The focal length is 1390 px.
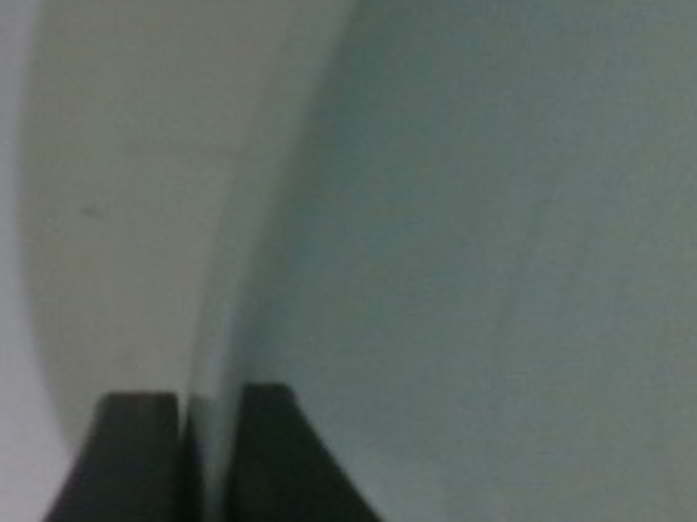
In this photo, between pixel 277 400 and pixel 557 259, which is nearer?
pixel 277 400

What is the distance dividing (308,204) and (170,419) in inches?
1.24

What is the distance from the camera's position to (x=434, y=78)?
13.1 centimetres

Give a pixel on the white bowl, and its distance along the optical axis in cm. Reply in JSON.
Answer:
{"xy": [170, 66], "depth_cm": 18.5}

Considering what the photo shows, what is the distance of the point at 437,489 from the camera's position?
0.143 metres

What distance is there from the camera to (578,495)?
15.0 centimetres

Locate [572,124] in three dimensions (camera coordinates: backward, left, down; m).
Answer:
(-0.137, -0.021, -0.013)

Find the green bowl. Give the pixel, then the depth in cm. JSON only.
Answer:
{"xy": [692, 219], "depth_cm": 14.5}

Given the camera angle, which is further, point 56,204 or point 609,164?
point 56,204

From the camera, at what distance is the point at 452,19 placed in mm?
130

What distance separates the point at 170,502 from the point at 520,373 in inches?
2.21

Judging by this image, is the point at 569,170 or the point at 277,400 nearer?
the point at 277,400

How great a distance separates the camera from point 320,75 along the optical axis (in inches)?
7.47

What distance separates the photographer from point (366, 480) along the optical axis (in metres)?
0.142

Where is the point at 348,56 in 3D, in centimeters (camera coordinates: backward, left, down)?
(-12.8, 0.0, -1.9)

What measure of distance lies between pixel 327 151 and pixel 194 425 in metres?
0.030

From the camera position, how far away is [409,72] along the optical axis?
13.0 centimetres

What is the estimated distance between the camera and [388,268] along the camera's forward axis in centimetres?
13.5
